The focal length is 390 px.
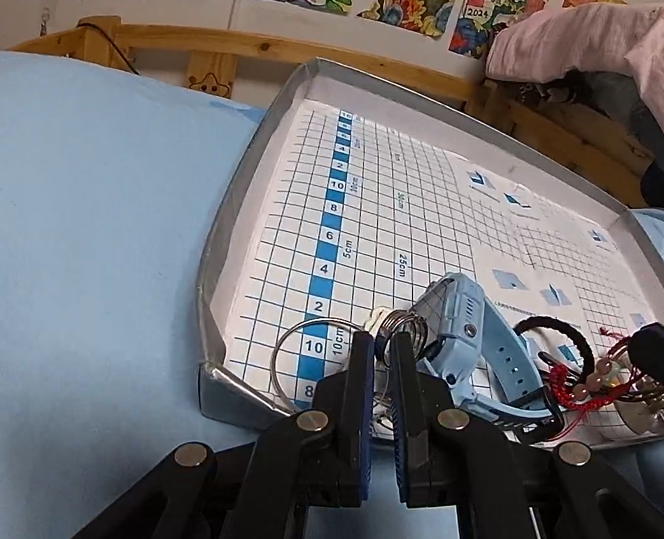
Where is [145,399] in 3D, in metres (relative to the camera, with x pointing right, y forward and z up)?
(-0.062, 0.113, -0.043)

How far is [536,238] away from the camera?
261 millimetres

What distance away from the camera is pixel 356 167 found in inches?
9.08

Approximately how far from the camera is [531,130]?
0.812 m

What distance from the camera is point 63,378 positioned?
0.326 feet

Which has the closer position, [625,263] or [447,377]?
[447,377]

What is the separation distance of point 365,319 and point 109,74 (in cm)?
19.7

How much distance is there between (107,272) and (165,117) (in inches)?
3.82

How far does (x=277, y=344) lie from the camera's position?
145 millimetres

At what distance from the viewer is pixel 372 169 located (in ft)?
0.773

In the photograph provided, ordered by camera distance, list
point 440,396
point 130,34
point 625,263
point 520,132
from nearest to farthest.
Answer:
1. point 440,396
2. point 625,263
3. point 130,34
4. point 520,132

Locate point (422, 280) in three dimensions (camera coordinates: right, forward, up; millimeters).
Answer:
(44, 187, -6)

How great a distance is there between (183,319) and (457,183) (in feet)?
0.675

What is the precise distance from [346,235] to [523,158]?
0.212 meters

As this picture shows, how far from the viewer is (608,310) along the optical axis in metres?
0.233

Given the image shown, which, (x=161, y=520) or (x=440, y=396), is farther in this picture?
(x=440, y=396)

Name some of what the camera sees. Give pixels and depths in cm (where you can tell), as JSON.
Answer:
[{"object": "light blue watch", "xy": [459, 310], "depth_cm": 13.0}, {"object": "grey-rimmed tray", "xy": [224, 234], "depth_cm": 13.7}, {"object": "black hair tie", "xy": [552, 324]}]

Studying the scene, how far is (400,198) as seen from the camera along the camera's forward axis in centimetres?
22.5
